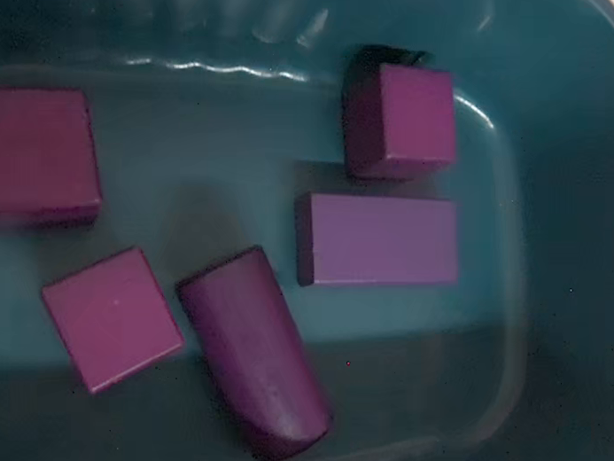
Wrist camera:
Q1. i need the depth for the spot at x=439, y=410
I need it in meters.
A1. It's about 0.229 meters away.

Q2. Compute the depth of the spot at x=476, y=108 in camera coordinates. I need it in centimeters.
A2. 25.1 centimeters, roughly.

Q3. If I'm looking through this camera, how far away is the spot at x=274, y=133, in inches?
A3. About 8.5 inches.

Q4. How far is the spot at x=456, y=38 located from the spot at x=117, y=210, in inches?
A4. Approximately 5.0 inches.

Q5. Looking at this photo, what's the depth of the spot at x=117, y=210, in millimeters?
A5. The camera is 192 millimeters from the spot at x=117, y=210.

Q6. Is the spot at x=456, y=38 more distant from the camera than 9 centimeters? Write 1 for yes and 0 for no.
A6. 1

